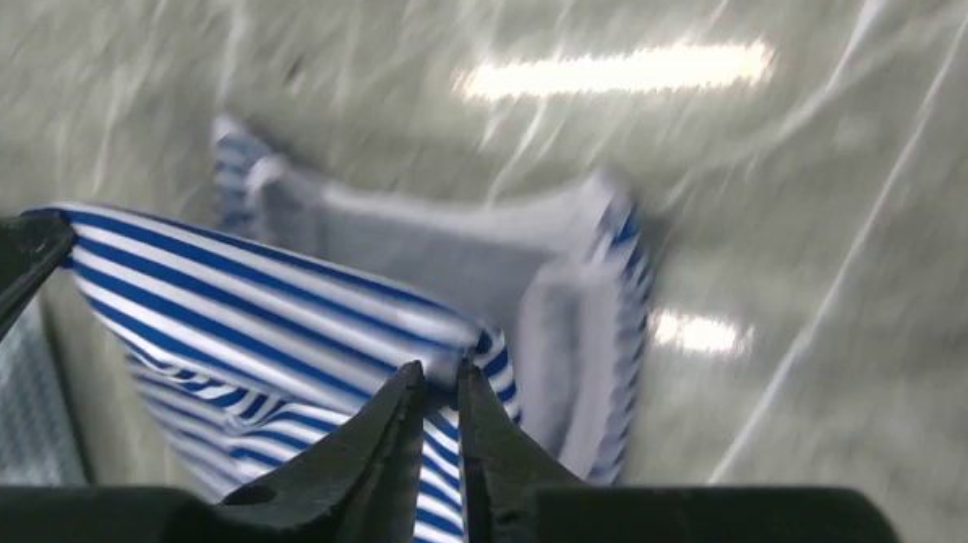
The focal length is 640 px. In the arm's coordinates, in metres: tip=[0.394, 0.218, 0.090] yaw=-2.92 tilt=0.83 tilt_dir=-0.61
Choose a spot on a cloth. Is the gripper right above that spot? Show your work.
Cloth: at (260, 342)
Going straight down, the gripper lands at: (586, 299)
Offset right in the image ~ -0.074 m
Offset up in the image ~ -0.010 m
Image right, in the arm's axes = (cos(yaw), sin(yaw)) = (cos(-2.92), sin(-2.92)) = (-0.976, -0.220)
Image up, in the arm's axes = (-sin(yaw), cos(yaw)) = (0.220, -0.976)
Move = offset right * image right + offset up * image up = -0.074 * (-0.976, -0.220) + (-0.010) * (0.220, -0.976) = (0.070, 0.026) m
New position = tip + move = (0.394, 0.218) + (0.070, 0.026) = (0.464, 0.244) m
Distance to move = sqrt(0.070**2 + 0.026**2) = 0.075 m
Lined up (within 0.02 m)? 0.075 >= 0.02, so no
